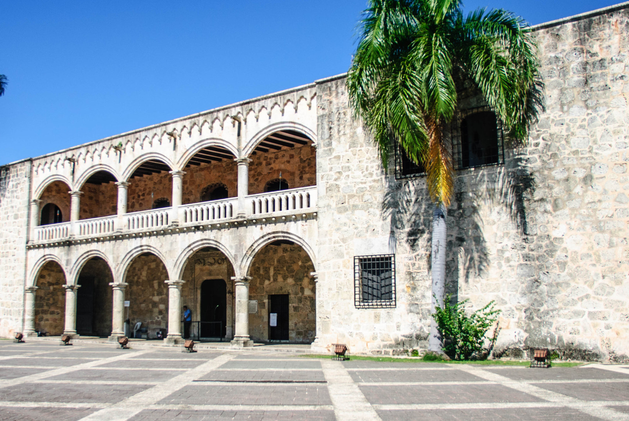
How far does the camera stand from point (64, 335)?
18.8 m

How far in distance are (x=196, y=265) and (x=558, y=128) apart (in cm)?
1404

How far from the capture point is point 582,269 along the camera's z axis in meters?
11.9

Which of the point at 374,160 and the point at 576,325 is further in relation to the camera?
the point at 374,160

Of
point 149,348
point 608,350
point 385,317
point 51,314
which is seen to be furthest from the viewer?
point 51,314

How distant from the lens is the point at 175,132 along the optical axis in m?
18.3

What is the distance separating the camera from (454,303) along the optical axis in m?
13.2

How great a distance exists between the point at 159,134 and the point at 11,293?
34.1 feet

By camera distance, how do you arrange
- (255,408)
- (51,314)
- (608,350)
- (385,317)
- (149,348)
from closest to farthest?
(255,408), (608,350), (385,317), (149,348), (51,314)

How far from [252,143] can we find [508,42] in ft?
26.2

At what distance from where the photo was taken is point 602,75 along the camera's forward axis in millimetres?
12212

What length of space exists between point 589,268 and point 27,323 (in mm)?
20823

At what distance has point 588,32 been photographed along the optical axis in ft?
40.8

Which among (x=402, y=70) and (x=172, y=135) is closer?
(x=402, y=70)

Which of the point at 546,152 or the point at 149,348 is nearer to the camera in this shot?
the point at 546,152

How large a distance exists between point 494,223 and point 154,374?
28.4ft

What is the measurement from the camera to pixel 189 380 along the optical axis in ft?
30.8

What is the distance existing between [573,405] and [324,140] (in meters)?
10.1

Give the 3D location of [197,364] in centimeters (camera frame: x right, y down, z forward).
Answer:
(-276, 365, 1195)

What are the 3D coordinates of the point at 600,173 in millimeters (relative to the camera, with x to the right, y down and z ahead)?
(6418, -823, 11978)

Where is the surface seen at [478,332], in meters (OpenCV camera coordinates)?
(3.85, 2.90, 12.34)

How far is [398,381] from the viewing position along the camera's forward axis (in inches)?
358

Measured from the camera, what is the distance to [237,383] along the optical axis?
9071 millimetres
